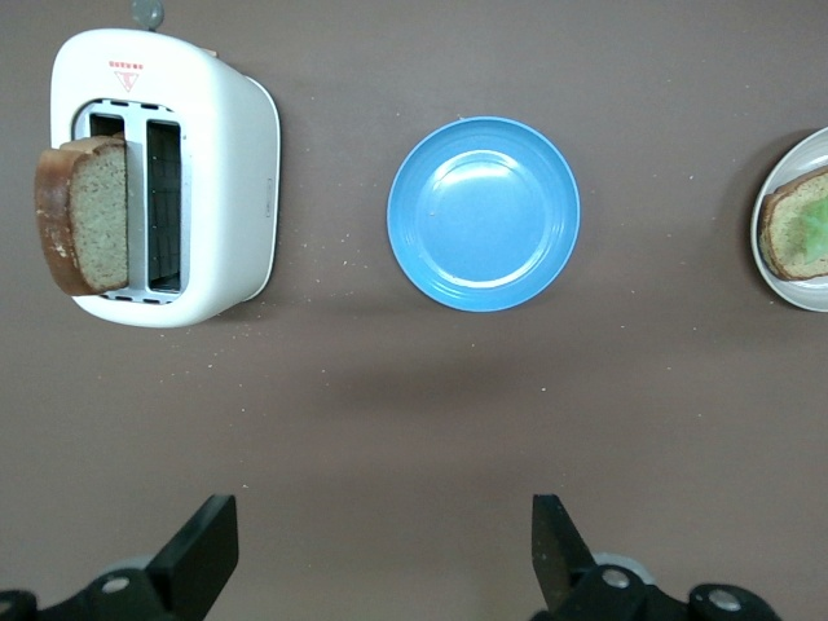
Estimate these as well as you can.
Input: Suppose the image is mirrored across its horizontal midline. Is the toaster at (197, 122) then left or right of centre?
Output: left
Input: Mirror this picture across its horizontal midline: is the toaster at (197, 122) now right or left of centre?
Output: left
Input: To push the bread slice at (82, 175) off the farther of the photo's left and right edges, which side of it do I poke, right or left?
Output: left
